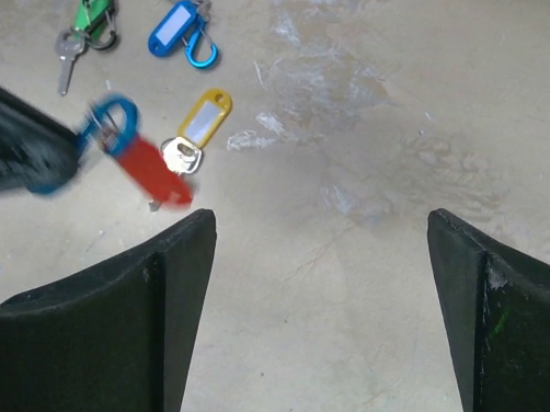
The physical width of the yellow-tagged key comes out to 2.2 cm.
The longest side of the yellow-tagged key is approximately 4.3 cm.
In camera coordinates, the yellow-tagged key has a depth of 30.4 cm.
